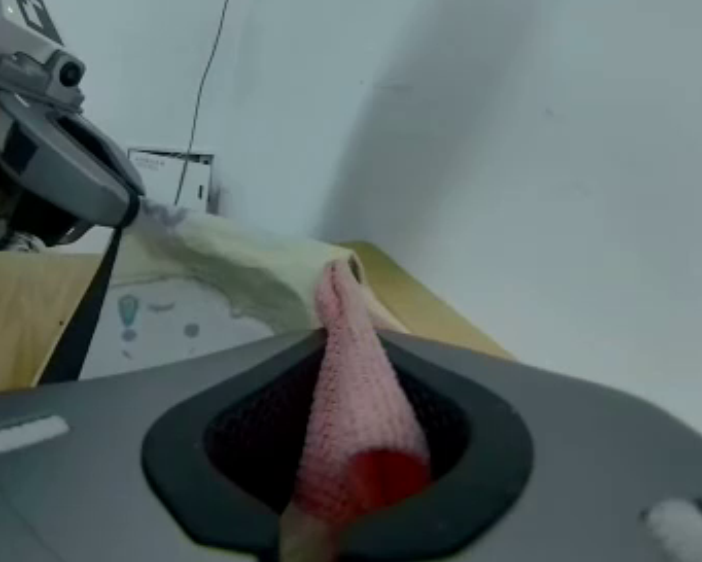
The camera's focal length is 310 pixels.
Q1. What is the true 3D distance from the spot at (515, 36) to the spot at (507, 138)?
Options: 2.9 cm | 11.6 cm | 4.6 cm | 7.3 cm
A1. 11.6 cm

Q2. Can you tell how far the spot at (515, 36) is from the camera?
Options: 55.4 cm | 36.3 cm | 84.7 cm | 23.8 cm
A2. 23.8 cm

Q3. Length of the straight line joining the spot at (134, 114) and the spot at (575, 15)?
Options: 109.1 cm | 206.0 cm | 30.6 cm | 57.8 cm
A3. 109.1 cm

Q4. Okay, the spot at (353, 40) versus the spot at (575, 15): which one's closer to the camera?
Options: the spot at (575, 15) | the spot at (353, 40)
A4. the spot at (575, 15)

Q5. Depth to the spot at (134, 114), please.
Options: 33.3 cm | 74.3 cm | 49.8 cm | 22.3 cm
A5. 74.3 cm

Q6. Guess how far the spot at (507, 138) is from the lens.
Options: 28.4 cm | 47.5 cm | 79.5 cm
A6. 28.4 cm

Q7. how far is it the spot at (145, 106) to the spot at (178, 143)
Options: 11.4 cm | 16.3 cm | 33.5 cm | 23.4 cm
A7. 16.3 cm

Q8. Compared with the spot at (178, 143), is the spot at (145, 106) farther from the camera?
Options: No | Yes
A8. No

